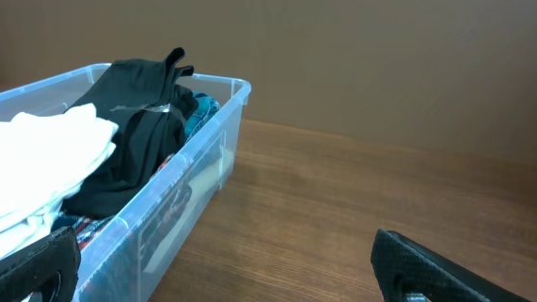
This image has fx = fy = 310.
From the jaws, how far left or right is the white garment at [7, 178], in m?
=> 0.181 m to the left.
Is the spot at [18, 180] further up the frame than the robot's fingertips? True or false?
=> True.
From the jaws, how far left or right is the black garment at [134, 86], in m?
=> 0.137 m to the left.
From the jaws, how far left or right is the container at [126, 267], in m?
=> 0.073 m to the left.
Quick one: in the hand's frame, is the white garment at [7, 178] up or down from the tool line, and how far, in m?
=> 0.063 m down.
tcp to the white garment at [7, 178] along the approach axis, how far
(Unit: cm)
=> 13.1 cm.
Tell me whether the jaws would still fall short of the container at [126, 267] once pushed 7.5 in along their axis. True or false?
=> False.
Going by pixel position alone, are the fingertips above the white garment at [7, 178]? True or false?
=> False.
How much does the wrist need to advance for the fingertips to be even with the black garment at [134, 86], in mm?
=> 333 mm.
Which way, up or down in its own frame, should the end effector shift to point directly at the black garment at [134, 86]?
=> Down.
